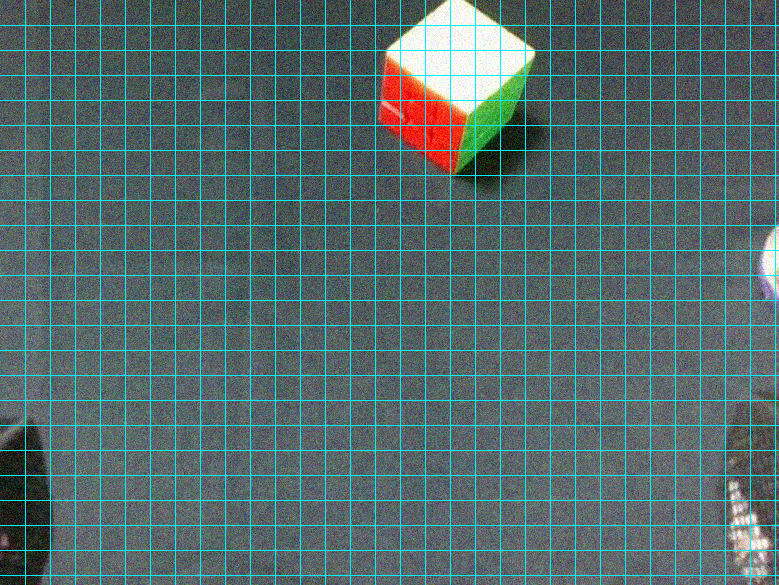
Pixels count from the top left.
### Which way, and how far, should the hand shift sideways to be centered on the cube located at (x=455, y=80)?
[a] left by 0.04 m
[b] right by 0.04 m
b

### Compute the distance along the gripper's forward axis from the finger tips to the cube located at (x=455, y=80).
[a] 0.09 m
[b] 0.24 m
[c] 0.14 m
b

